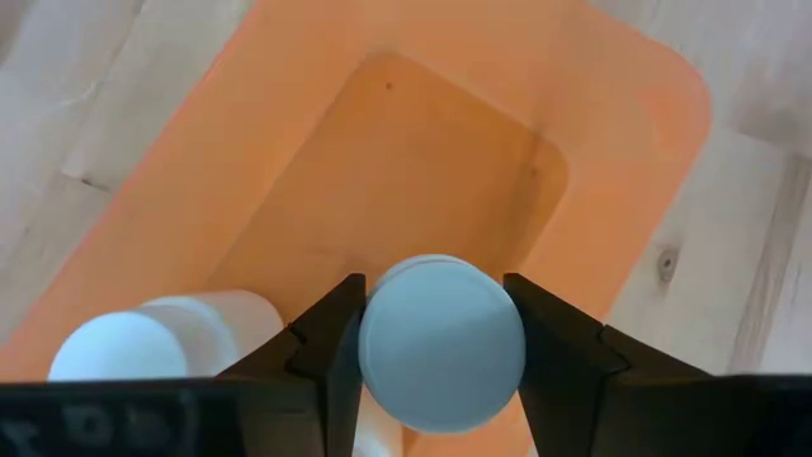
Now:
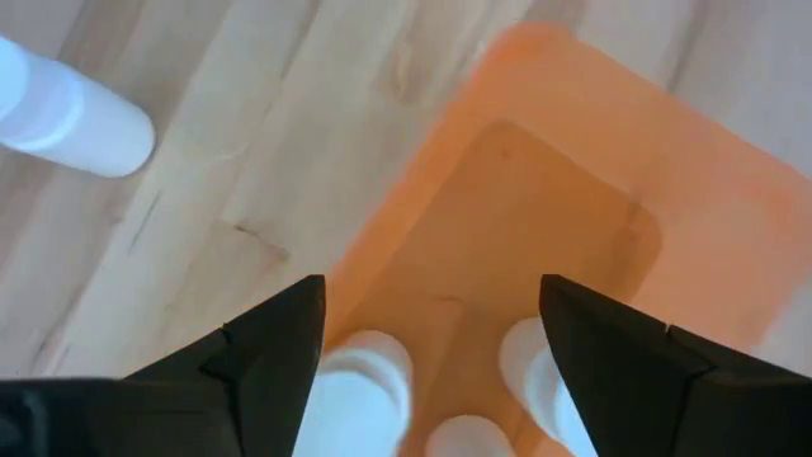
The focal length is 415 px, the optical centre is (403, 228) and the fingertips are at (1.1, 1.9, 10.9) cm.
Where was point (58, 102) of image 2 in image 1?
out of view
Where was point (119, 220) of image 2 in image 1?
out of view
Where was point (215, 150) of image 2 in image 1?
[55, 95]
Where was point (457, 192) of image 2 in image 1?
[335, 131]
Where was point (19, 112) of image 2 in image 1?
out of view
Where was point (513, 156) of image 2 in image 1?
[398, 89]
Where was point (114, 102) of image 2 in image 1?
out of view
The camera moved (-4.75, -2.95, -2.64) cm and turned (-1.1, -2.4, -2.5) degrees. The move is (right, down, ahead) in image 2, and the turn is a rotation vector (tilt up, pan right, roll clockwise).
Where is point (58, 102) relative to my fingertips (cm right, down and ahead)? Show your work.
Match in image 1: out of view, so can't triangulate
Estimated depth ≈ 16.2 cm
Right of the camera ≈ -13.7 cm
Down from the camera ≈ -5.0 cm
From the fingertips = (right, down, depth) - fingertips = (-13.7, -5.0, 16.2) - (1.1, 1.9, 10.9) = (-14.8, -6.9, 5.3) cm
Between the fingers? no
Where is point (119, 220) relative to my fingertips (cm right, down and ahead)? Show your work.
Match in image 1: out of view, so can't triangulate
Estimated depth ≈ 21.2 cm
Right of the camera ≈ -14.7 cm
Down from the camera ≈ -0.4 cm
From the fingertips = (right, down, depth) - fingertips = (-14.7, -0.4, 21.2) - (1.1, 1.9, 10.9) = (-15.8, -2.3, 10.3) cm
Between the fingers? no
